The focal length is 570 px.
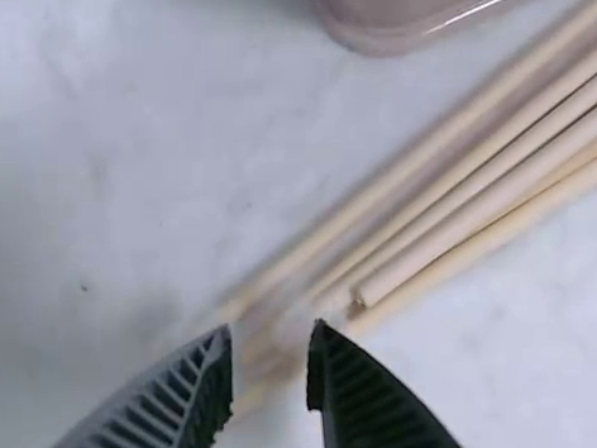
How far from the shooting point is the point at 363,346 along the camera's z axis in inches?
5.74

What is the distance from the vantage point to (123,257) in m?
0.157

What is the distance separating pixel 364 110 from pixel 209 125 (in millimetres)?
44

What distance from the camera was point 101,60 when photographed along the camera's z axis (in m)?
0.171

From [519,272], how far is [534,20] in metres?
0.069

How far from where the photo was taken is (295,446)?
0.469ft

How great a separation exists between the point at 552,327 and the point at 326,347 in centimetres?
6.2

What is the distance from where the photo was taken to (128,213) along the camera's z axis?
0.525ft

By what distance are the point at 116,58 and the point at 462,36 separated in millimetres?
100

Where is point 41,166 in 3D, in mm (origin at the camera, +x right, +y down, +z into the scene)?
(-76, -17, 165)

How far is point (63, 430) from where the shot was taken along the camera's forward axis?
14.9 centimetres

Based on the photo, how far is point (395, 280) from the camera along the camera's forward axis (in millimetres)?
148

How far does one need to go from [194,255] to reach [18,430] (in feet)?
0.220

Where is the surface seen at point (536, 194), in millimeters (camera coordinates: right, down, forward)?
(61, -8, 151)

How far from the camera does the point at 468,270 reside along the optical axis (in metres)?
0.149

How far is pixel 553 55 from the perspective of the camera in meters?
0.158

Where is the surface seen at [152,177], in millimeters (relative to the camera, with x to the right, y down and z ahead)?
(-42, -13, 162)

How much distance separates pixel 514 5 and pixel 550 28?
1.2cm
